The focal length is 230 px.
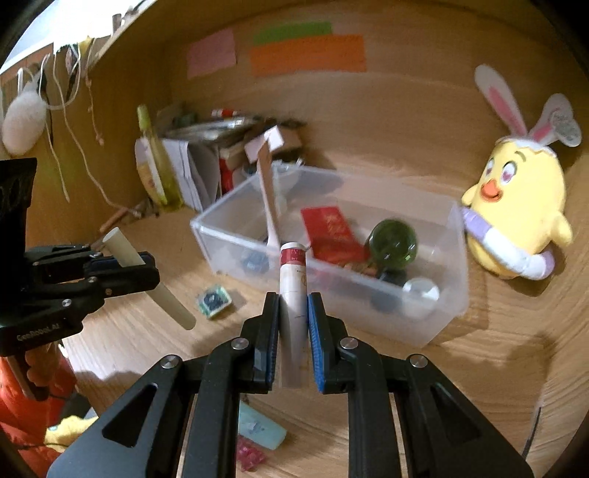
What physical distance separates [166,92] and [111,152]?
0.692 feet

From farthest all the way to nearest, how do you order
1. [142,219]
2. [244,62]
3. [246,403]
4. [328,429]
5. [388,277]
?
[142,219]
[244,62]
[388,277]
[246,403]
[328,429]

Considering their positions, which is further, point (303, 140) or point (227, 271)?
point (303, 140)

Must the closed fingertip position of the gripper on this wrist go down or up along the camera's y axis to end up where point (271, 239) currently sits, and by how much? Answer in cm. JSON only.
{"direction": "up", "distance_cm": 4.2}

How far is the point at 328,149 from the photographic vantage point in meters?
0.373

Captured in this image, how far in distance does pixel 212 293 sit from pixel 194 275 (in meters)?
0.057

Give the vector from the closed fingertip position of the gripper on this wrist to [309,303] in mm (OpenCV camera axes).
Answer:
(9, -6, -15)

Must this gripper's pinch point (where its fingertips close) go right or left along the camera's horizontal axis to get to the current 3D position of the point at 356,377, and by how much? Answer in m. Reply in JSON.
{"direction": "right", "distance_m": 0.020}

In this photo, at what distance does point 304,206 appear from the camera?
0.343 meters

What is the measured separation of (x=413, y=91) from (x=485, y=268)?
0.271 metres

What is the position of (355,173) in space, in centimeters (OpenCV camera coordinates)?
(11.5, -12.5, 37.8)

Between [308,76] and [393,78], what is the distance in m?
0.138

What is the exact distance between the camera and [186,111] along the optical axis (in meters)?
0.450

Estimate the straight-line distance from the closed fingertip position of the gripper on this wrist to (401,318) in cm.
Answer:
9.3

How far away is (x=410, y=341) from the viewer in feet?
0.563

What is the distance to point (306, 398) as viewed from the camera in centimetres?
15.5

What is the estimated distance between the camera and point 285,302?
0.116 metres

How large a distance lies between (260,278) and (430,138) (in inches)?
12.51

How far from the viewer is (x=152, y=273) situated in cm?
13.3

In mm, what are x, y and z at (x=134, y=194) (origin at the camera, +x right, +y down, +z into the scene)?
(-374, -120, 444)

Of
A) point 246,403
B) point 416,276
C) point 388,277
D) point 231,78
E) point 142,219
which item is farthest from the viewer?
point 142,219

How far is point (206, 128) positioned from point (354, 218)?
0.924 feet

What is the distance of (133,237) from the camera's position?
0.358 metres

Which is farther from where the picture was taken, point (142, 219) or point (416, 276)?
point (142, 219)

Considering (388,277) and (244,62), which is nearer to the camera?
(388,277)

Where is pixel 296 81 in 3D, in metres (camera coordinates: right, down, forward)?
(0.010, -0.277, 0.315)

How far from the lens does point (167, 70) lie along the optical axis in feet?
1.267
